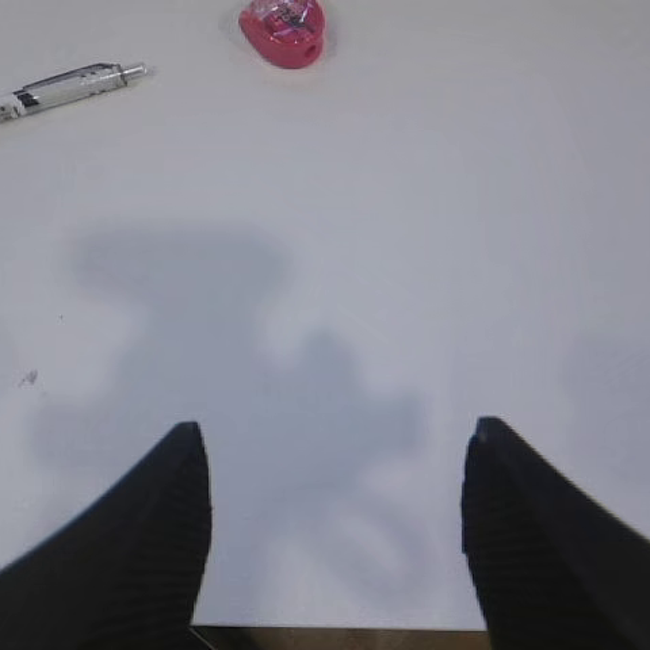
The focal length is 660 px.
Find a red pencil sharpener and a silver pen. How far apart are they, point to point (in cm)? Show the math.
Red pencil sharpener: at (285, 30), depth ≈ 33.3 cm
Silver pen: at (85, 81), depth ≈ 32.7 cm
Offset in the image plane ≈ 10.1 cm
Depth offset = 33.3 − 32.7 = 0.6 cm
Total distance = √(offset in the image plane² + depth offset²) = √(10.1² + 0.6²) = 10.1 cm
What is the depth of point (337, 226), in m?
0.323
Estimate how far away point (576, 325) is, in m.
0.317
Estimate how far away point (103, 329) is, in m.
0.302
